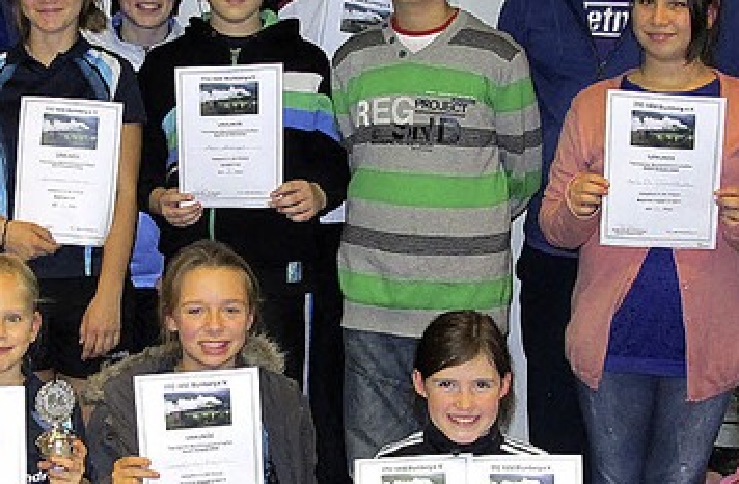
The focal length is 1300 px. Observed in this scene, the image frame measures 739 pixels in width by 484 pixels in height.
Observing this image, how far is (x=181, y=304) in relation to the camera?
2.98 m

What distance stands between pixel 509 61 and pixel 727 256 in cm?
75

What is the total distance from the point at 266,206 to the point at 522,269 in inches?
30.9

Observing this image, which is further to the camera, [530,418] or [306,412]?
[530,418]

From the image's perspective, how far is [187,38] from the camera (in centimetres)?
356

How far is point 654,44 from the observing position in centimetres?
310

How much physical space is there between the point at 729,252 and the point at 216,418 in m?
1.30

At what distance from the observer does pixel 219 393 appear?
282cm

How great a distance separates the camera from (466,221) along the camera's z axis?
3.39 meters

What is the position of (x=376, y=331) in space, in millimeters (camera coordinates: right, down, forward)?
(19, 237, 3465)

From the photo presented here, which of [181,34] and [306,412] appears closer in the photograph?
[306,412]

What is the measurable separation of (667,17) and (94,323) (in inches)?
65.9

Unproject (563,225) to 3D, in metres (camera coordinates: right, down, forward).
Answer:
(0.48, -0.04, 3.21)

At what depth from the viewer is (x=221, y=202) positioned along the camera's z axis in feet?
11.3

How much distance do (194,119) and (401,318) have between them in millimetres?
758

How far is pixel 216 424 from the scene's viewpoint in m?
2.82

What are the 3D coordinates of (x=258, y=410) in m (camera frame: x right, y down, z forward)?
(-0.24, 0.37, 2.84)

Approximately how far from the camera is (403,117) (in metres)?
3.40

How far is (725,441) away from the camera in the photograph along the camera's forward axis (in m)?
5.18

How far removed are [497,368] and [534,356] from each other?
2.64 ft
